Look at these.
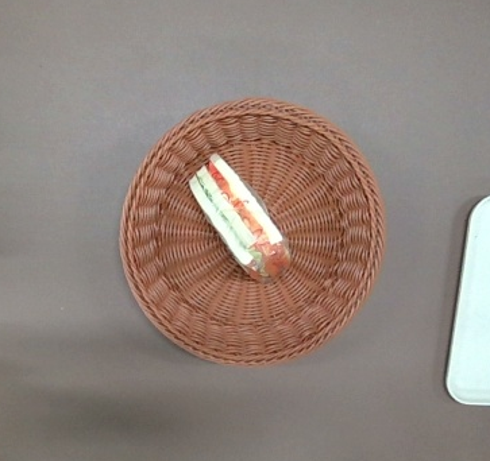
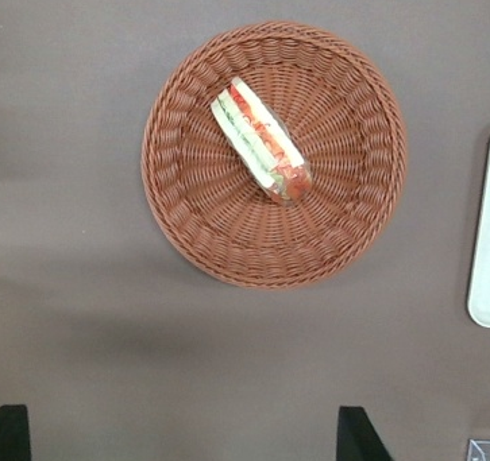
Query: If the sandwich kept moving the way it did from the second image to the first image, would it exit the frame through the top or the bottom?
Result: The bottom
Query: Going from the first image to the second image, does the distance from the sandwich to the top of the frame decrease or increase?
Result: Decrease
